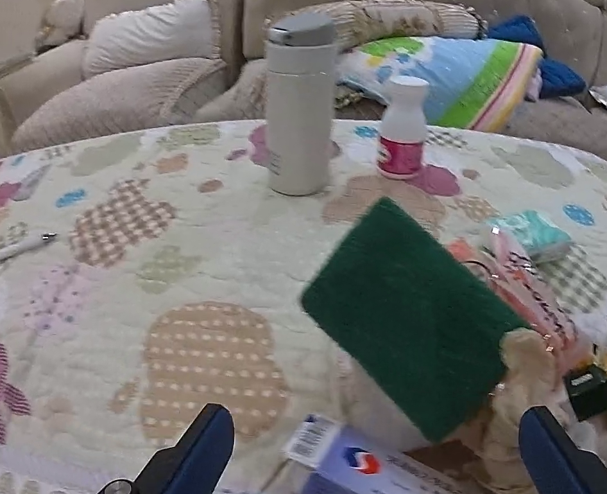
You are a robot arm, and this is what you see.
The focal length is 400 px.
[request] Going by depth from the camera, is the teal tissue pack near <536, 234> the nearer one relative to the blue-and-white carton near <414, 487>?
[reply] No
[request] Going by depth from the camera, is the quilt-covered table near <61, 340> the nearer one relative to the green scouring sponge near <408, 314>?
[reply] No
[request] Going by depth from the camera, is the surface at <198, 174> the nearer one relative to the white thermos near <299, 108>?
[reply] No
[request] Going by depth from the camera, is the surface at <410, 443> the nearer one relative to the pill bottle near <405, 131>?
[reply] Yes
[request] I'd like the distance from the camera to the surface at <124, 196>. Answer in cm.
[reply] The camera is 41.2 centimeters from the surface at <124, 196>.
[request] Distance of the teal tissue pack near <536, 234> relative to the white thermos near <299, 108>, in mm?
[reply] It's about 227 millimeters.
